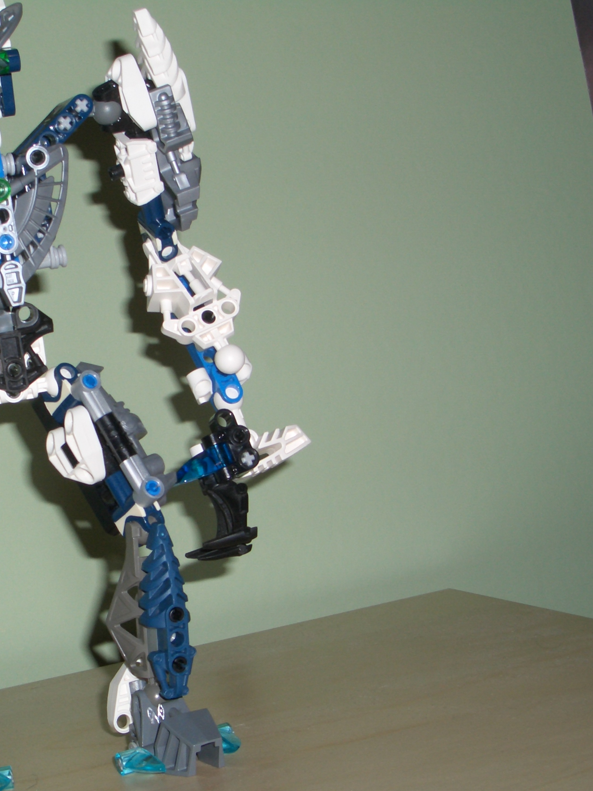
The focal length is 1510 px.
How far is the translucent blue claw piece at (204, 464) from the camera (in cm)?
48.4
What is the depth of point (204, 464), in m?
0.48
